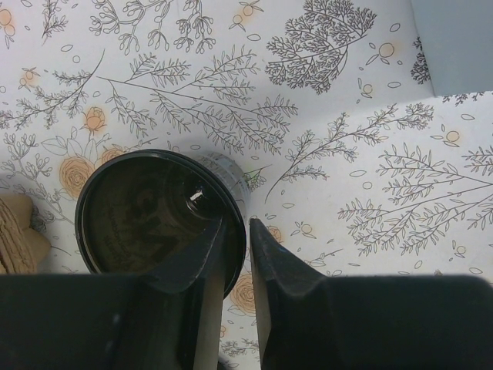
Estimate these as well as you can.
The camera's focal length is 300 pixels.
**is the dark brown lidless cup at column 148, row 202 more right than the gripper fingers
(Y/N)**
N

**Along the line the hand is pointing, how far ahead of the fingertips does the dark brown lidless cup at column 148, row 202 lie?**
0.039 m

